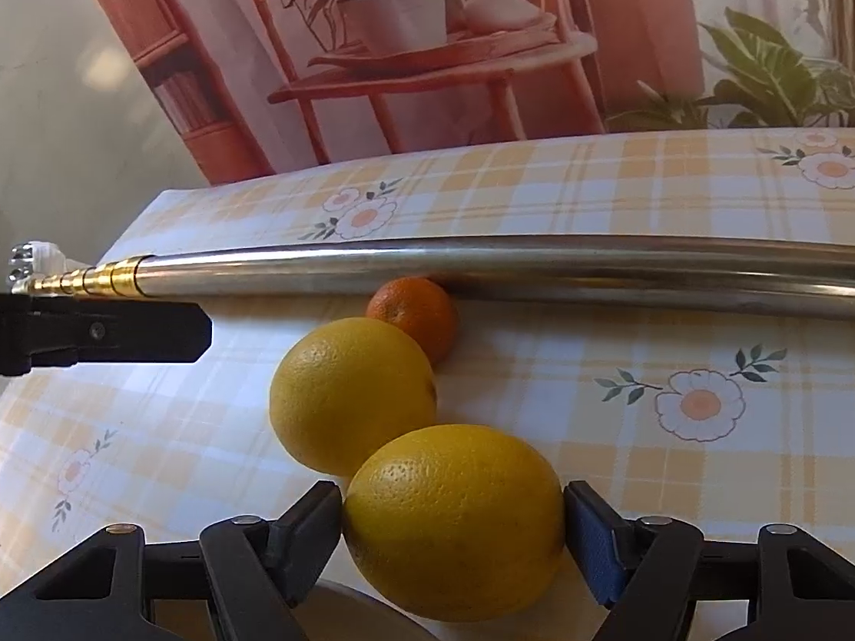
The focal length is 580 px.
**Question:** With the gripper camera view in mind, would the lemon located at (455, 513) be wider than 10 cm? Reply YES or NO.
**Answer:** NO

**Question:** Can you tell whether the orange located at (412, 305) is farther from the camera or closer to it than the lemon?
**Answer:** farther

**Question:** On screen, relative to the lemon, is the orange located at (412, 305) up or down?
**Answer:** up

